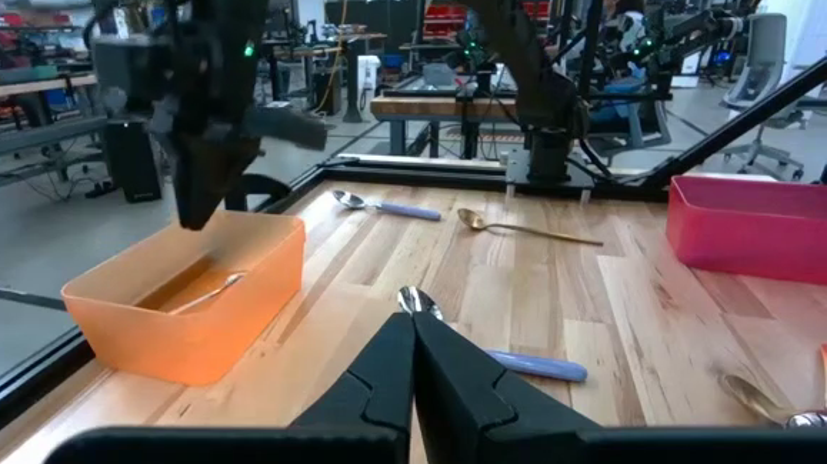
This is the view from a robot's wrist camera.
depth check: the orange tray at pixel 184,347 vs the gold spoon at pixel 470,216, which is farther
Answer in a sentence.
The gold spoon is deeper.

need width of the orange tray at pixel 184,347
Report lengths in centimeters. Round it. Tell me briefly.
Somewhere near 19 cm.

